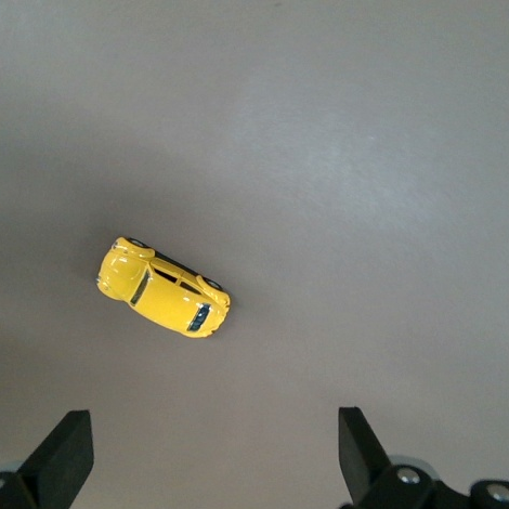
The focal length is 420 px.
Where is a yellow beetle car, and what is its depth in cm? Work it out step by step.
Location: (168, 292)
Edge pixels: (104, 258), (222, 322)
Span in the image = √((222 - 104)² + (322 - 258)²) = 134 px
Physical span ≈ 10.0 cm
Depth = focal length · physical span / span in the image = 420 · 10.0 / 134 = 31.3 cm
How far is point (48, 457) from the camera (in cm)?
11.6
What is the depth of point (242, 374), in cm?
35.9
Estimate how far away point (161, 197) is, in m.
0.33
